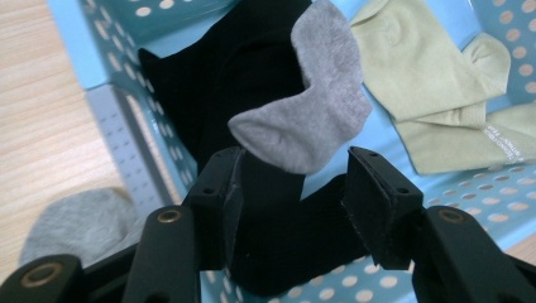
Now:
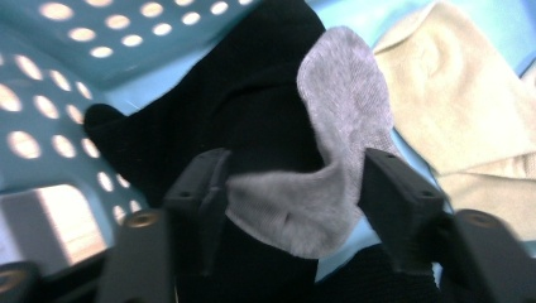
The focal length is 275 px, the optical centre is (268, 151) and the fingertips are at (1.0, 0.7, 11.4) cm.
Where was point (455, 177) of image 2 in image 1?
[409, 124]
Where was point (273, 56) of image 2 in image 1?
[272, 22]
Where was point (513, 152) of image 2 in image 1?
[452, 105]
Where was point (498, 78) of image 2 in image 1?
[444, 50]
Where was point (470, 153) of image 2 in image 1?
[420, 105]
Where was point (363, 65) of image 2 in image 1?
[341, 32]
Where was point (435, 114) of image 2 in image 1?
[395, 75]
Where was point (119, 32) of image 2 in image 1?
out of view
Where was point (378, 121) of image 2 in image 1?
[351, 76]
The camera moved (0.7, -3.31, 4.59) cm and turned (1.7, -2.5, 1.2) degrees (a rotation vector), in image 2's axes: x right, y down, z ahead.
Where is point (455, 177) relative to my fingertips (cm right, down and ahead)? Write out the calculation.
Match in image 1: (409, 124)
Lens distortion: small
Corrected for the turn = (409, 124) rotated by (-1.7, 2.5, -1.2) degrees = (424, 129)
Shift in y = 129 − 177 = -48 px
Pixels from centre = 129 − 151 = -22 px
Depth = (focal length × move down − pixels from centre × move ahead) / shift = (275 × (-3.31) − (-22) × 4.59) / (-48) = (-910.25 − (-100.98)) / (-48) = -809.27 / (-48) = 16.9 cm
Right of the camera = (x − centre x) × depth / focal length = (455 − 268) × 16.9 / 275 = 11.5 cm
Down from the camera = (y − centre y) × depth / focal length = (177 − 151) × 16.9 / 275 = 1.6 cm
Offset = (right, down, depth) − fingertips = (11.5, 1.6, 16.9) − (1.0, 0.7, 11.4) = (10.5, 0.9, 5.5) cm
Between the fingers? no
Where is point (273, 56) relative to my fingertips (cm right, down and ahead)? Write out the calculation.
Match in image 1: (272, 22)
Lens distortion: small
Corrected for the turn = (272, 22) rotated by (-1.7, 2.5, -1.2) degrees = (281, 31)
Shift in y = 31 − 56 = -25 px
Pixels from centre = 31 − 151 = -120 px
Depth = (focal length × move down − pixels from centre × move ahead) / shift = (275 × (-3.31) − (-120) × 4.59) / (-25) = (-910.25 − (-550.8)) / (-25) = -359.45 / (-25) = 14.4 cm
Right of the camera = (x − centre x) × depth / focal length = (273 − 268) × 14.4 / 275 = 0.3 cm
Down from the camera = (y − centre y) × depth / focal length = (56 − 151) × 14.4 / 275 = -5.0 cm
Offset = (right, down, depth) − fingertips = (0.3, -5.0, 14.4) − (1.0, 0.7, 11.4) = (-0.7, -5.7, 3.0) cm
Between the fingers? no
